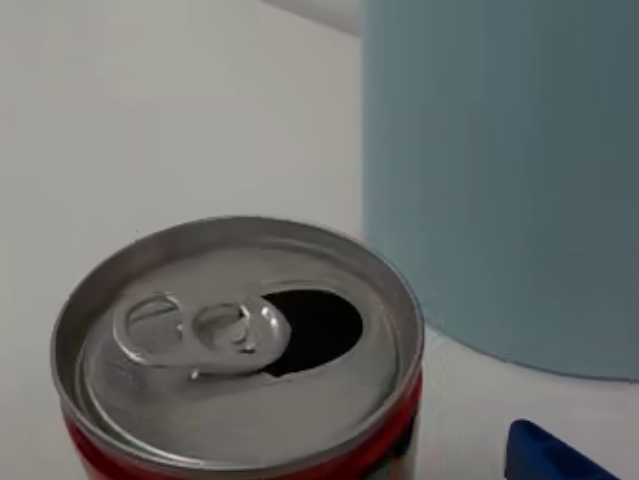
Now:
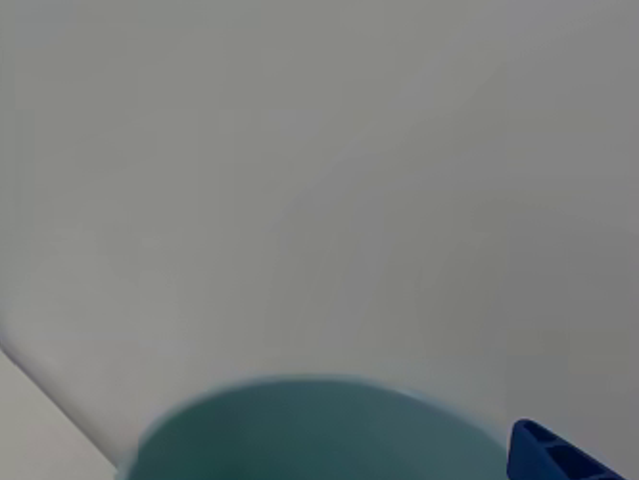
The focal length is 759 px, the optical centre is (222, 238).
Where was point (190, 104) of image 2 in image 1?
out of view
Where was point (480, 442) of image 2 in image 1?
out of view
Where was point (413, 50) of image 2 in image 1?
out of view
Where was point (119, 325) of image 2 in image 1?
out of view
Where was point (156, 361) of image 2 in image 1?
out of view
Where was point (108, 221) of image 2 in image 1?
out of view
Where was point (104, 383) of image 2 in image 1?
out of view
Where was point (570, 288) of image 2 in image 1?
out of view
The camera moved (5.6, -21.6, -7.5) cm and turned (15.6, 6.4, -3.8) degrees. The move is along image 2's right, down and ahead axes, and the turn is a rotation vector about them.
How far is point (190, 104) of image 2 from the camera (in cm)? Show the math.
In image 1: out of view, so can't triangulate
Estimated depth ≈ 47.1 cm
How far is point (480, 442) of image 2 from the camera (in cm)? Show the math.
In image 1: out of view, so can't triangulate
Estimated depth ≈ 31.8 cm
